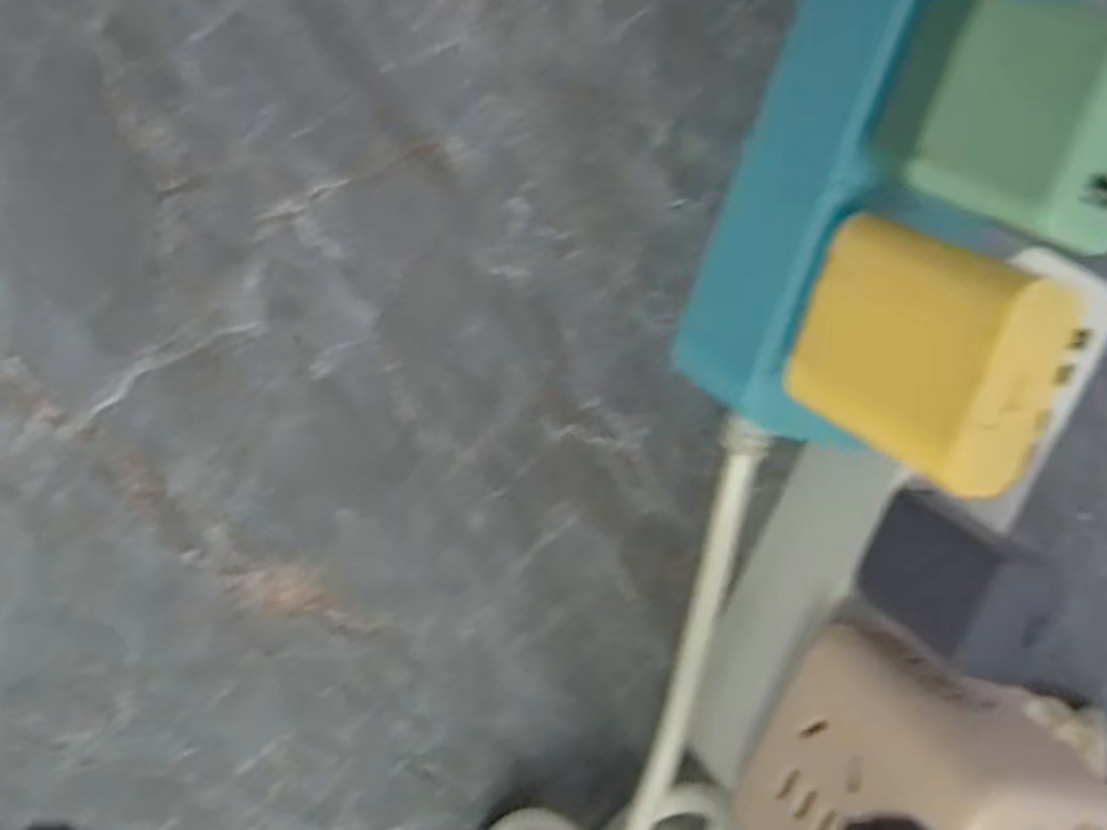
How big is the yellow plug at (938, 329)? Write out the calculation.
Physical span ≈ 4.1 cm
Edges: (891, 458), (967, 251)
Apparent span = √((967 - 891)² + (458 - 251)²) = 221 px
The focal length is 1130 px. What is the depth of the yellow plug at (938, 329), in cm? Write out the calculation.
Depth = focal length × physical span / apparent span = 1130 × 4.1 / 221 = 21.0 cm
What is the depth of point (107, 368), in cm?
22.7
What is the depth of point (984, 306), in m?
0.215
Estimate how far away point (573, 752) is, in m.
0.314
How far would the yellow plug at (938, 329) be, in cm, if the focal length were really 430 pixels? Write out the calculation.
Depth = focal length × physical span / apparent span = 430 × 4.1 / 221 = 8.0 cm
